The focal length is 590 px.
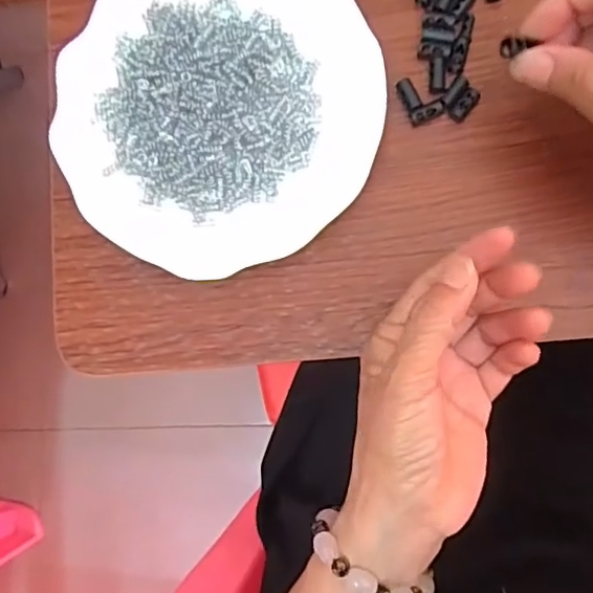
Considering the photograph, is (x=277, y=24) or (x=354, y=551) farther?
(x=277, y=24)

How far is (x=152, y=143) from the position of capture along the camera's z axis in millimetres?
346

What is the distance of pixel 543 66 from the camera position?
0.858 ft

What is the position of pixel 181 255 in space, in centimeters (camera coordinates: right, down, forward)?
(-6.3, -2.3, 32.7)

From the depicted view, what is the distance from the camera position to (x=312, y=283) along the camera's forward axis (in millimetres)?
350

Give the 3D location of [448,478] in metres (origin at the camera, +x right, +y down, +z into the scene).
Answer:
(0.068, 0.081, 0.266)

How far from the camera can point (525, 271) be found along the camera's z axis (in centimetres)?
26.5

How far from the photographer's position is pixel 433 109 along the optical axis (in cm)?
33.1

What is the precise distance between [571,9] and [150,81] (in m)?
0.225

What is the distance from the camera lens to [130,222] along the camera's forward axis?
1.101 ft

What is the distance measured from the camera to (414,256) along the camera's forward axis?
34.0 centimetres

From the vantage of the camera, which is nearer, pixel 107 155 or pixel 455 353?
pixel 455 353

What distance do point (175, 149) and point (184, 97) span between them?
30mm

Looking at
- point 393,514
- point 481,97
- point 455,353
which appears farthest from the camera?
point 481,97

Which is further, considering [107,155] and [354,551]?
[107,155]

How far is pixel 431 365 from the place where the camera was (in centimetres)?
24.8

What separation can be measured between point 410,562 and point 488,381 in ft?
0.314

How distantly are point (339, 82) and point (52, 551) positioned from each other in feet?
2.734

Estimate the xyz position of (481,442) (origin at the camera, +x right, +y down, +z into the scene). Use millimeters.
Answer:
(91, 72, 293)

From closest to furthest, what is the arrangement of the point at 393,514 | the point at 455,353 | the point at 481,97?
the point at 393,514 < the point at 455,353 < the point at 481,97

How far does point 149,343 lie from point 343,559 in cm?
16.3

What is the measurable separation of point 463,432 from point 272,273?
0.455 ft

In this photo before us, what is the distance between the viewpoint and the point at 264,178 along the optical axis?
339 millimetres
